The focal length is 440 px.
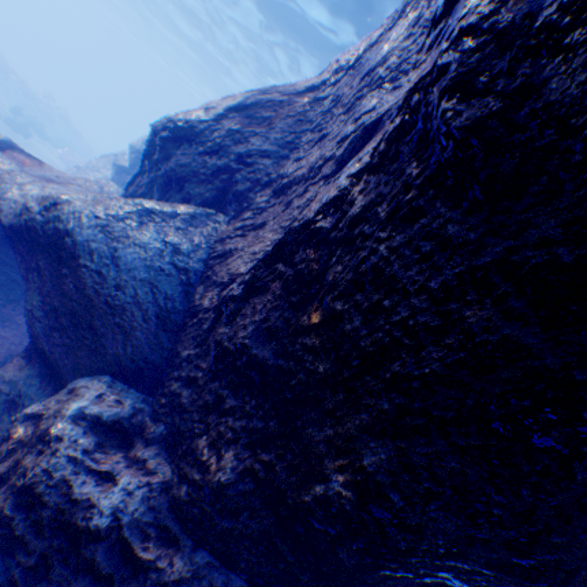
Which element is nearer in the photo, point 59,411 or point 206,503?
point 206,503

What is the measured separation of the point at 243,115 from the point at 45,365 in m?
3.42

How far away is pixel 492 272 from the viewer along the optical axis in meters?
1.61

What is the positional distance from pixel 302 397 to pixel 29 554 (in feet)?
6.70

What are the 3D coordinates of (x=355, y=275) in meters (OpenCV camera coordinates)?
(0.32, -0.09, 2.16)

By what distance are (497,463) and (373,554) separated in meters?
0.94

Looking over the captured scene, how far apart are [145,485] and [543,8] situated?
3.29m

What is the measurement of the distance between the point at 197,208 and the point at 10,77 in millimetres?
34328

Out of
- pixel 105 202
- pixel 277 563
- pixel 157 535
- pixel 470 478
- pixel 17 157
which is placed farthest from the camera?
pixel 17 157

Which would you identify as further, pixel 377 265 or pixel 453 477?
pixel 377 265

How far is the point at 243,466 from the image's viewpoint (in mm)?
2568

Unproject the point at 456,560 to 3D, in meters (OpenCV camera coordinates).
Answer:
(0.76, 1.23, 1.93)

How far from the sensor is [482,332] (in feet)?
5.24

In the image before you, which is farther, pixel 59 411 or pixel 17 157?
pixel 17 157

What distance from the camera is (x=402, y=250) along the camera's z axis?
1949 millimetres

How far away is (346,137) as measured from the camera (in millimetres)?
3608

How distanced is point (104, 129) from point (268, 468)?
83.7m

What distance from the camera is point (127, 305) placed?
391 centimetres

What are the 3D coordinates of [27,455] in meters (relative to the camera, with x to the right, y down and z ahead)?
(-1.77, 1.10, 3.05)

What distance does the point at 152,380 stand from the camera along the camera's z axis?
155 inches

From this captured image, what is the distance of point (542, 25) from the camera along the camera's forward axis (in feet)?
4.69

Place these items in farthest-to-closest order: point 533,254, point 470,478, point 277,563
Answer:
point 277,563 > point 470,478 > point 533,254

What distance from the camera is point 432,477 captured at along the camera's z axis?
1757 mm
